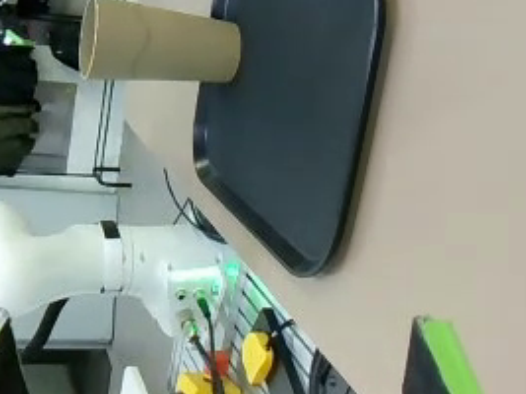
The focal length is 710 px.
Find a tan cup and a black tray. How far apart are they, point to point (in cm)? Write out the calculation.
Tan cup: pixel (129, 40), depth ≈ 68.2 cm
Black tray: pixel (278, 132), depth ≈ 64.7 cm
Gap in the image plane ≈ 16.6 cm
Depth gap = 68.2 - 64.7 = 3.5 cm
Straight-line distance = √(gap in the image plane² + depth gap²) = √(16.6² + 3.5²) = 17.0 cm
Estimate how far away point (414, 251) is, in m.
0.44
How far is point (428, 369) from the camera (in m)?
0.12
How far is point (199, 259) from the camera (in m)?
1.08
